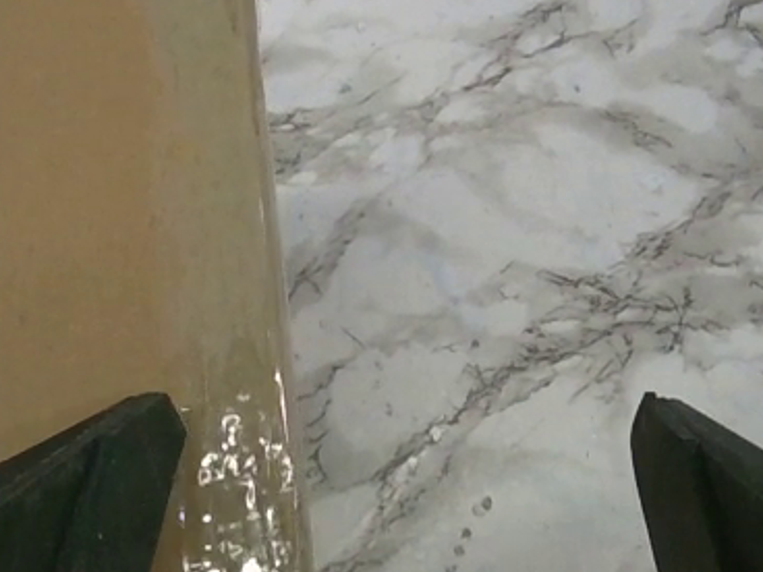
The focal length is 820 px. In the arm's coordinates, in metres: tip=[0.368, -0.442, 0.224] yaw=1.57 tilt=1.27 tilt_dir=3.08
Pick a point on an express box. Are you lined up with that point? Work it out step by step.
Express box: at (123, 284)
Spot straight below the gripper: (327, 546)
Error right in the image ≈ -0.056 m
Error up in the image ≈ 0.030 m
Image right, in the arm's axes = (cos(yaw), sin(yaw)) = (cos(1.57), sin(1.57)) = (0.001, 1.000)
Image up, in the arm's axes = (-sin(yaw), cos(yaw)) = (-1.000, 0.001)
Move = error right × image right + error up × image up = -0.056 × (0.001, 1.000) + 0.030 × (-1.000, 0.001) = (-0.030, -0.056) m
Target = tip + move = (0.368, -0.442) + (-0.030, -0.056) = (0.338, -0.498) m
Length of the move = √((-0.030)² + (-0.056)²) = 0.064 m
Lined up (within 0.02 m)? 0.064 ≥ 0.02, so no
